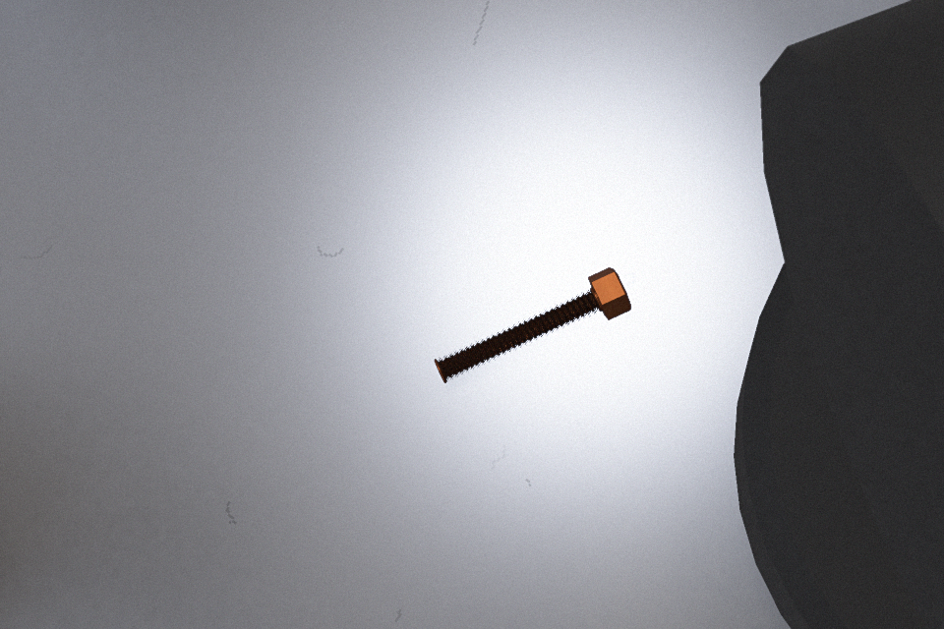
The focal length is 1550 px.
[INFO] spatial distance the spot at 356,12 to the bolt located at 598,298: 7.6 centimeters
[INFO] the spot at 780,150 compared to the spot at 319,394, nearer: the spot at 780,150
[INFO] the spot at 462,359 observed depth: 27.6 centimeters
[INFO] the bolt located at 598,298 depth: 27.5 centimeters
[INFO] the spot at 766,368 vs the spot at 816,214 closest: the spot at 816,214
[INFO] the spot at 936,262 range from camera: 12.3 centimeters
